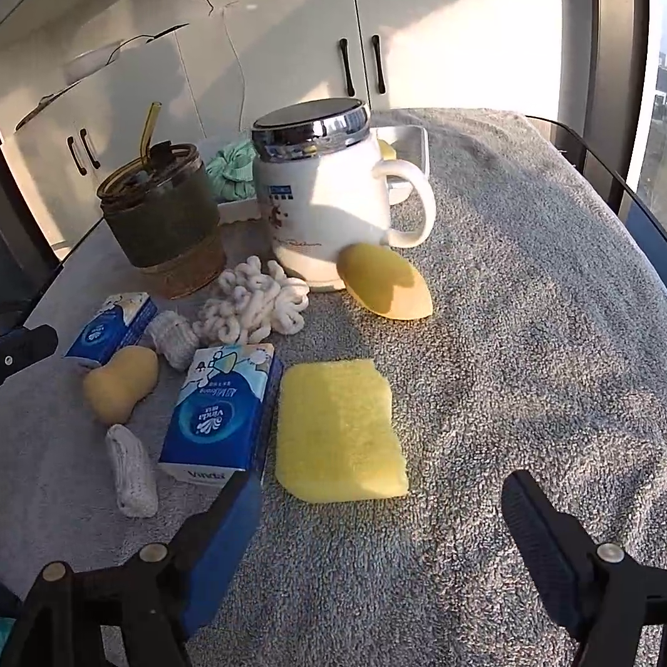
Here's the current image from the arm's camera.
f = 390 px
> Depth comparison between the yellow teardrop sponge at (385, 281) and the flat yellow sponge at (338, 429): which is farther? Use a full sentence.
Of the yellow teardrop sponge at (385, 281) and the flat yellow sponge at (338, 429), the more distant from the viewpoint is the yellow teardrop sponge.
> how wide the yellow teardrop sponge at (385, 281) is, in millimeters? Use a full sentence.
The yellow teardrop sponge at (385, 281) measures 39mm across.
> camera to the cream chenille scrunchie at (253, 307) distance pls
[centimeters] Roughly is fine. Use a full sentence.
Looking through the camera, the cream chenille scrunchie at (253, 307) is about 22cm away.
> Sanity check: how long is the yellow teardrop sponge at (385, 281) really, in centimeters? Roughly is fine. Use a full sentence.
Judging from the image, the yellow teardrop sponge at (385, 281) is about 6cm long.
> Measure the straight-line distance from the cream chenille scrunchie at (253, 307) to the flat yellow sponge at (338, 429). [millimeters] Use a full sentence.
distance from the cream chenille scrunchie at (253, 307) to the flat yellow sponge at (338, 429) is roughly 98mm
